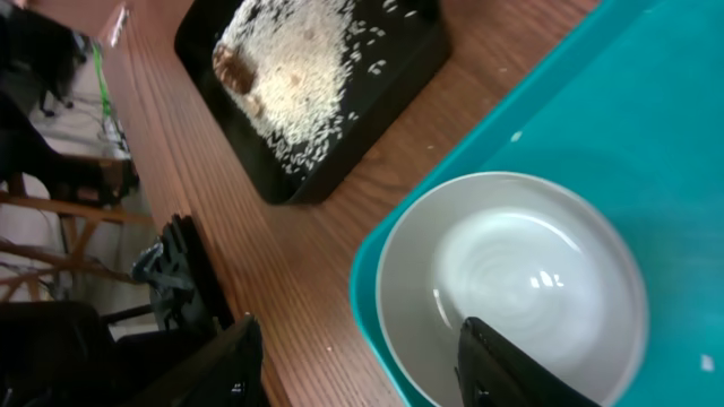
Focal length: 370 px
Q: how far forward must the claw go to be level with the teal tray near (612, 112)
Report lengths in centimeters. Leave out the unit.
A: 12.8
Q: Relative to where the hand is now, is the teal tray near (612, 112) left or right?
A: right
